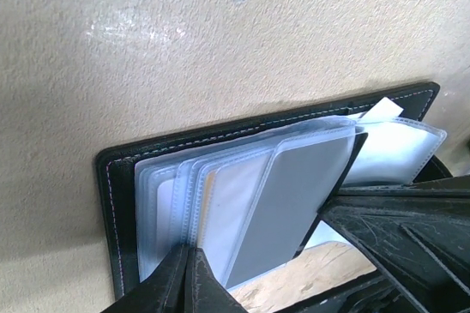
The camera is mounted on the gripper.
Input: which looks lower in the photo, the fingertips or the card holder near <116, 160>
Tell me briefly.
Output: The fingertips are lower in the photo.
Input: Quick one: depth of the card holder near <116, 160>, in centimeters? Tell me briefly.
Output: Its depth is about 11.4 cm.
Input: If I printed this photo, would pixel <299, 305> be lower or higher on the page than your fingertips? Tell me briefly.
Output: In the photo, pixel <299, 305> appears lower than the fingertips.
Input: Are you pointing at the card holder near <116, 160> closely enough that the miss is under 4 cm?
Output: nope
